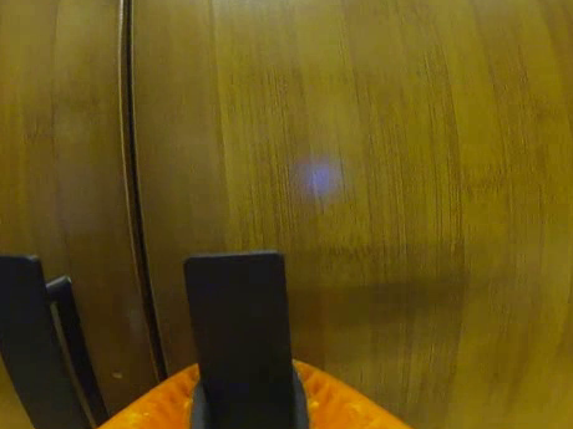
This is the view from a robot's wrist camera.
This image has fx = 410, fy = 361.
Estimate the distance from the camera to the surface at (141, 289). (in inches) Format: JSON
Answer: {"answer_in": 5.8}
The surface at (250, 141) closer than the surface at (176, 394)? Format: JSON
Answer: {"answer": false}
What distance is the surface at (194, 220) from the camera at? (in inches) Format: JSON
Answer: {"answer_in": 5.7}
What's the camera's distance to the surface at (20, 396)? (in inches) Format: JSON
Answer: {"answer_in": 4.5}
